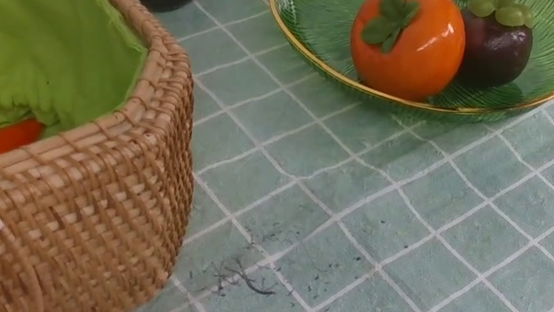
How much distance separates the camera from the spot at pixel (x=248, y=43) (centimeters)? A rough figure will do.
60 cm from the camera.
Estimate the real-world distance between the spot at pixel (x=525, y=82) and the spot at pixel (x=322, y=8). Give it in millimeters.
About 177 mm.
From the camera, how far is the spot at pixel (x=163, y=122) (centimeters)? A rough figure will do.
The camera is 35 cm from the spot at pixel (x=163, y=122).
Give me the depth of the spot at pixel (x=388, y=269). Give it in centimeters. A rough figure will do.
It's roughly 45 cm from the lens.
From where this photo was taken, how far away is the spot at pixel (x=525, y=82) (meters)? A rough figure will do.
Close to 0.56 m.
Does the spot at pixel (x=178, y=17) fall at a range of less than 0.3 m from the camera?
Nope
